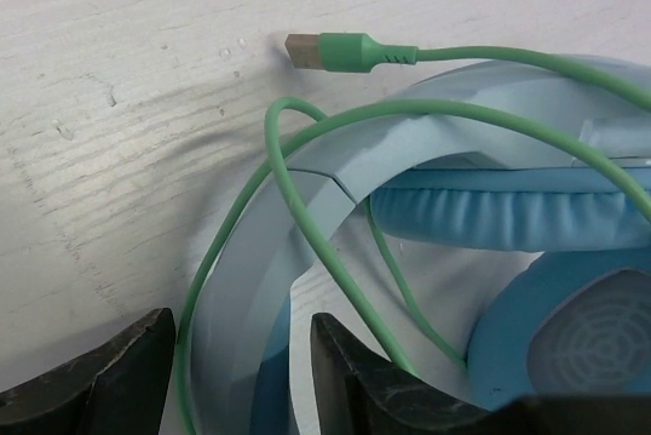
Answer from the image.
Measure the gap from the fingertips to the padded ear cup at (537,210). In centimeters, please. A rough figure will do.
9 centimeters from the fingertips.
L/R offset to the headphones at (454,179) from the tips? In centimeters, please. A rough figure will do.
6 centimeters right.
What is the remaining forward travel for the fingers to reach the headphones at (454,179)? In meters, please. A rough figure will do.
Around 0.03 meters to go.
